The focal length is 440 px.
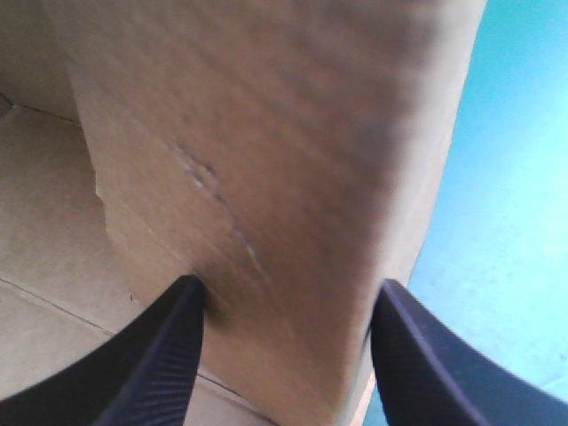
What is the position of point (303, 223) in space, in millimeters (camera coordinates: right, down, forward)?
(4, 6, 89)

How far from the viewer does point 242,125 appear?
3.34 inches

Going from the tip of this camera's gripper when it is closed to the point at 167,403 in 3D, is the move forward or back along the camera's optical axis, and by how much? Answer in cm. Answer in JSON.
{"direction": "back", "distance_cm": 3.4}

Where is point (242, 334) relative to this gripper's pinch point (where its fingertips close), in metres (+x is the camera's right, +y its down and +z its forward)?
(-0.013, 0.010, 0.009)

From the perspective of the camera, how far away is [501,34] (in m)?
0.299

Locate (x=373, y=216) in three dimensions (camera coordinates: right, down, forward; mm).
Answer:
(17, 5, 83)

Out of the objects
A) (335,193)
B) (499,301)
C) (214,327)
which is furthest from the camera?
(499,301)

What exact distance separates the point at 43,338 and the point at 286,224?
171 mm

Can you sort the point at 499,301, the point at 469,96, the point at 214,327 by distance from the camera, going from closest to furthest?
the point at 214,327 → the point at 499,301 → the point at 469,96

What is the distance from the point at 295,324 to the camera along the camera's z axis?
0.112 m

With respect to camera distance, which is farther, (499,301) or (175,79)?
(499,301)

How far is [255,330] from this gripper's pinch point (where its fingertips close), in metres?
0.013

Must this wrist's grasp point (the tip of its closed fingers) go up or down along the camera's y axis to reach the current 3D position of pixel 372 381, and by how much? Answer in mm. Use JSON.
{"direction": "down", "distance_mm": 43}

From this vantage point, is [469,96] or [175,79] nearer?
[175,79]

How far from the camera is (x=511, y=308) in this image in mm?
191

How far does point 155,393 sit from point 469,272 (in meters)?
0.164

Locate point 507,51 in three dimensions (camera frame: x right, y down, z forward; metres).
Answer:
(0.146, -0.092, 0.288)

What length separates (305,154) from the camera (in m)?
0.080

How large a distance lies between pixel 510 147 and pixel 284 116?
0.206 meters

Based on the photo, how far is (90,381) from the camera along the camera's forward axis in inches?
2.77

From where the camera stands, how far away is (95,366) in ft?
0.247

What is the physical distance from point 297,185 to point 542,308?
0.159 m

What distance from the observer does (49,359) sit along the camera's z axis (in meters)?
0.200

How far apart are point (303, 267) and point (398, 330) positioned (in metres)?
0.025

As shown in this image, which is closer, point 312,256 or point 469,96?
point 312,256

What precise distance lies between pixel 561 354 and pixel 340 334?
0.126 meters

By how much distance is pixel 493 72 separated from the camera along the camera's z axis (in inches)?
10.98
